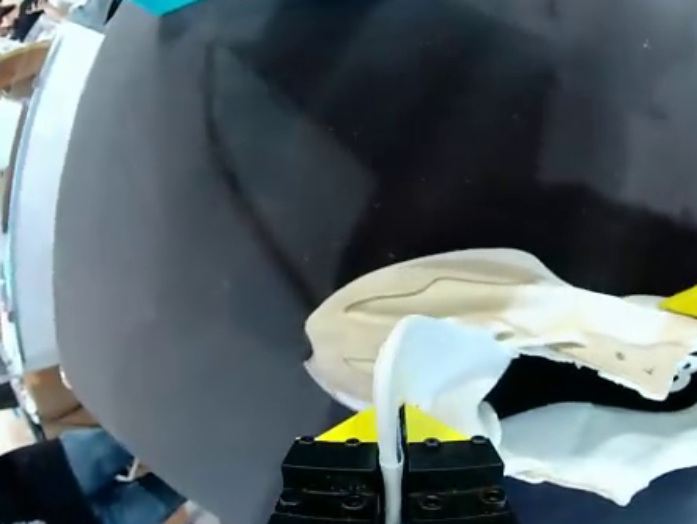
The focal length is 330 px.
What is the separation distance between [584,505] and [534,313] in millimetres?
218

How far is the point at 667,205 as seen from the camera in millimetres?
149

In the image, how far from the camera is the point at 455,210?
0.675ft

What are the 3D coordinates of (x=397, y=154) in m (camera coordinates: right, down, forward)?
(0.032, -0.073, 0.217)

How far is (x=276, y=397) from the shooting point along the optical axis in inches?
10.41

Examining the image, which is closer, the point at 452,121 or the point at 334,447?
the point at 334,447

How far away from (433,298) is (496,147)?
0.381ft

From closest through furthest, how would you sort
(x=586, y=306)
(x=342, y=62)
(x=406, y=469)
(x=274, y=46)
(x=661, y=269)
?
(x=406, y=469), (x=586, y=306), (x=661, y=269), (x=342, y=62), (x=274, y=46)

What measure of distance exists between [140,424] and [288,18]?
1.674 feet

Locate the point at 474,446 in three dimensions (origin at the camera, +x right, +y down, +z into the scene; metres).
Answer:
(0.033, 0.050, 0.076)

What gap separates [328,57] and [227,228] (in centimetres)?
16.3

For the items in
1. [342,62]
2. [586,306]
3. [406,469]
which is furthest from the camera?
[342,62]

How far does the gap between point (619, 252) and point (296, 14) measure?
32.6 centimetres

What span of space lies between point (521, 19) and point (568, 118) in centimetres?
9.0

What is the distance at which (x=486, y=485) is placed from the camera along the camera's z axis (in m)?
0.064

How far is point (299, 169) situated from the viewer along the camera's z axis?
244 mm

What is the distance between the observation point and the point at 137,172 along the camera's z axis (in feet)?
1.052

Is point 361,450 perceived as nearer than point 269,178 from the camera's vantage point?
Yes

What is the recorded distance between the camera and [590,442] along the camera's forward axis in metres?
0.126

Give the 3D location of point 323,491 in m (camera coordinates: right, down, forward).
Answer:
(-0.008, 0.057, 0.069)

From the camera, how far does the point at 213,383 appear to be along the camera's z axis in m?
0.291

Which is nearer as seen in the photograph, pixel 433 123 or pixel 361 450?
pixel 361 450

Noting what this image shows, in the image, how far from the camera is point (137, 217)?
321mm
